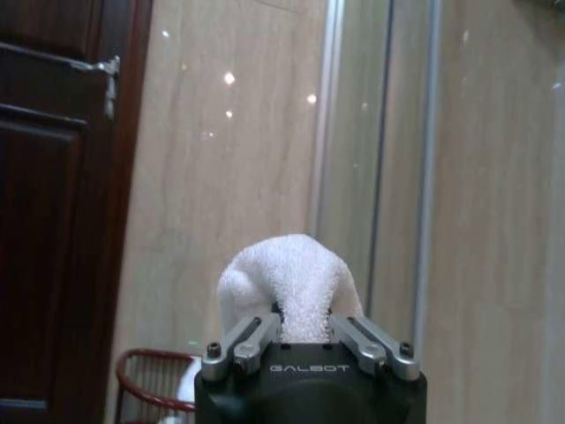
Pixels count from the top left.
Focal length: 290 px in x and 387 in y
the point at (286, 138) distance to camera = 86 centimetres
less depth (the point at (435, 406) vs the point at (280, 378)) = The point at (280, 378)
nearest pick (the point at (504, 260), the point at (178, 71)) = The point at (178, 71)
